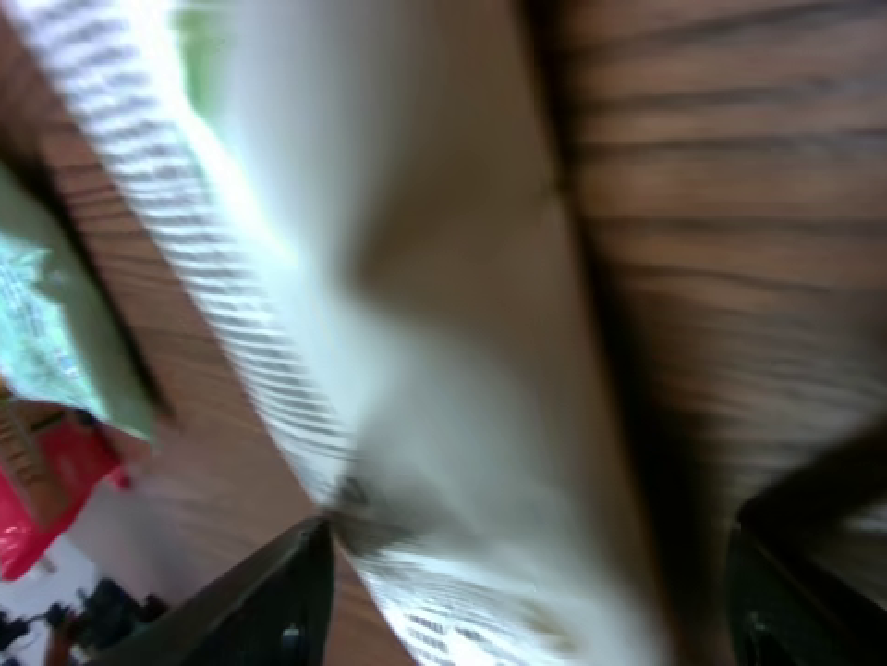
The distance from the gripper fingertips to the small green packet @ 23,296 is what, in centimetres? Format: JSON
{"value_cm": 22.0}
